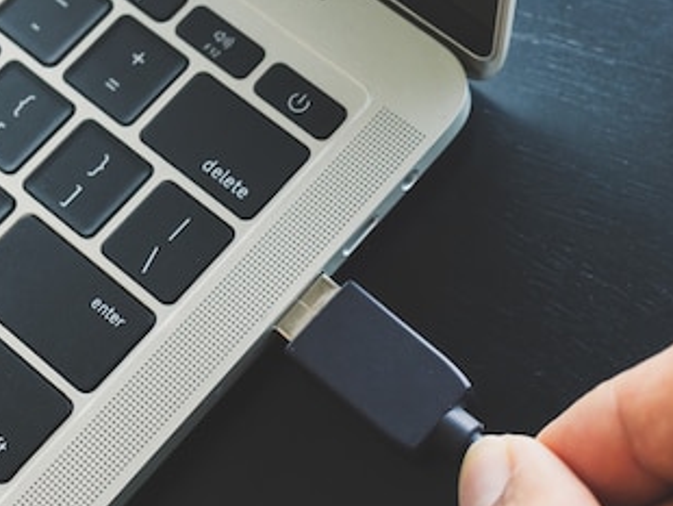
Operator: Planning a pinch grasp on the plus sign key seen at 127,70: how wide is it (millimeters)? Number only.
Robot: 15
Operator: What's the length of the vector from the black key seen at 59,302 to the power button key seen at 300,100 (millimeters)? Number only.
Robot: 45
Operator: i need the depth for the plus sign key seen at 127,70
Give it in millimeters. Number only.
Robot: 310
